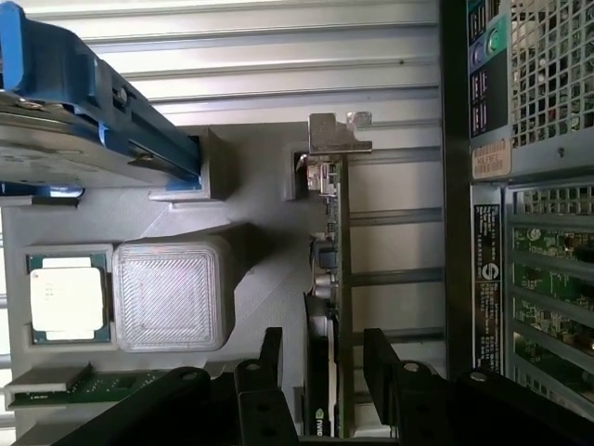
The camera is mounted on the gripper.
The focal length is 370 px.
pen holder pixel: not in this picture
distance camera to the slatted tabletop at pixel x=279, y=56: 9.1 inches
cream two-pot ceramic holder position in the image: not visible
